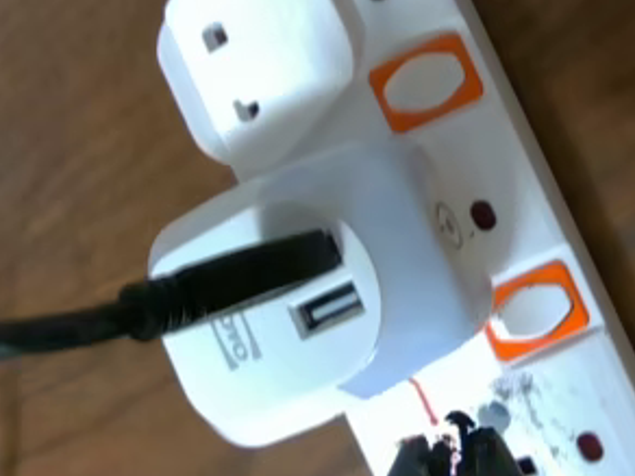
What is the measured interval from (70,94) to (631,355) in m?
0.18

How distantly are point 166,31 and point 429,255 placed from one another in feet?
0.30

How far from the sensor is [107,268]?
23.6 cm

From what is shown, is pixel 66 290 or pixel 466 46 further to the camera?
pixel 66 290

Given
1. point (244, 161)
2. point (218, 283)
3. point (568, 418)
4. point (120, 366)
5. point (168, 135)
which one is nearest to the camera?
point (218, 283)

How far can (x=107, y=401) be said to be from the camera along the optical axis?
0.24 meters

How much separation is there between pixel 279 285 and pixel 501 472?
0.157 feet

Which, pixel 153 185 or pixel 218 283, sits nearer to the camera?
pixel 218 283

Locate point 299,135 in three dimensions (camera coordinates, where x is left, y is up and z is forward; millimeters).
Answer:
(4, 23, 163)

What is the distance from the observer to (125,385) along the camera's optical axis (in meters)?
0.24

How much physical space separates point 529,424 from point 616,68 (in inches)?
3.25

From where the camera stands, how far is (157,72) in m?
0.21

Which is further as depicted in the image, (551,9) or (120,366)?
(120,366)

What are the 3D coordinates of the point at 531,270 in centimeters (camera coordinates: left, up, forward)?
(-4.6, -0.7, 14.7)

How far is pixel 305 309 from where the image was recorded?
0.13 meters

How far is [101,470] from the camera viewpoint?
0.826 feet

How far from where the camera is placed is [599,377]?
14.4 centimetres

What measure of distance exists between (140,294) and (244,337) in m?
0.04

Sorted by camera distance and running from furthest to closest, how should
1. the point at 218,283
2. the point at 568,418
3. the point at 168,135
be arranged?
the point at 168,135 > the point at 568,418 > the point at 218,283

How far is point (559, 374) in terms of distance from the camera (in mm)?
145

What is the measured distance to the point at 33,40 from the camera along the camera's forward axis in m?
0.24

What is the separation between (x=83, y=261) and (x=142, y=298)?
0.14 m

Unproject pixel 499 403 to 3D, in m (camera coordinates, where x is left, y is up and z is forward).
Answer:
(-0.040, -0.036, 0.150)
